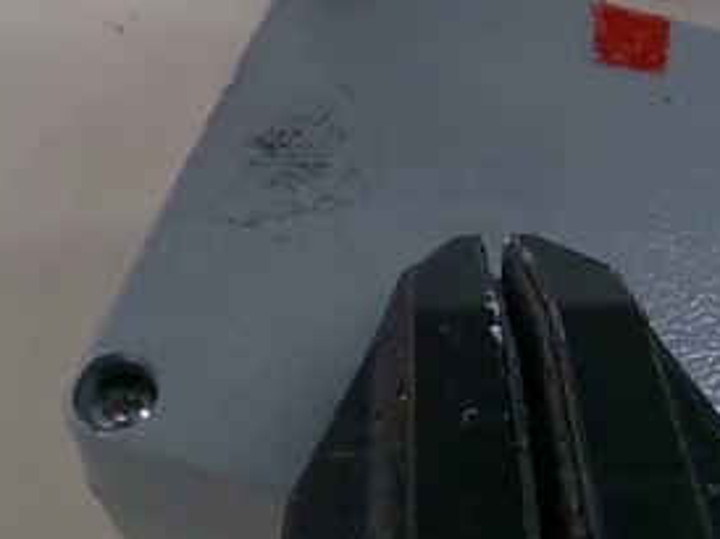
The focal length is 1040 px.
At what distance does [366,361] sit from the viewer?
0.084 metres

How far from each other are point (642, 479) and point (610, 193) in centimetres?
5.4

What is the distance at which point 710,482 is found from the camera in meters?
0.066

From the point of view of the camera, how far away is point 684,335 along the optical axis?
10.1 cm

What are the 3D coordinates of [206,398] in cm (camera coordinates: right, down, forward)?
(-1.4, 1.2, 9.8)

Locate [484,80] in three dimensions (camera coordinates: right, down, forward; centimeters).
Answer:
(1.5, -2.2, 12.0)

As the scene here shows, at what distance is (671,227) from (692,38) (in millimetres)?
29

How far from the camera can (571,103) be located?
119mm

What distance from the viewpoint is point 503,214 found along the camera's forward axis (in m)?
0.110

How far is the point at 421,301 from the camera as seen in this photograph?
0.086 m

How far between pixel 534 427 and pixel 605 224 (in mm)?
42

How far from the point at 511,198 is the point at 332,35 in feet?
0.099

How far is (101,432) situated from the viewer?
97 mm

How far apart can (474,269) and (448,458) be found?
0.030 meters

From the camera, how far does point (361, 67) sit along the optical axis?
4.73 inches

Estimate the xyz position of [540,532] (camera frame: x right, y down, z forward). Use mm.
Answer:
(12, 17, 67)

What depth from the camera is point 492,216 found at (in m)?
0.110
